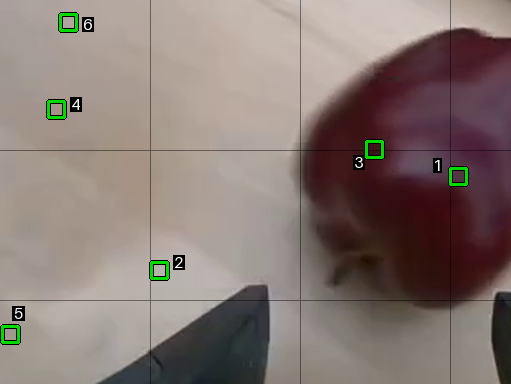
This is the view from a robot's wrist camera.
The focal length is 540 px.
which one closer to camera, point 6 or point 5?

Point 5.

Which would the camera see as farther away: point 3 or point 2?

Point 2.

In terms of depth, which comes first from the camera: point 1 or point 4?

Point 1.

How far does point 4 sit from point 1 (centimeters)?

14.8 centimeters.

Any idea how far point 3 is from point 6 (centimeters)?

14.6 centimeters.

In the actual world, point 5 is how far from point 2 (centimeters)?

5.0 centimeters.

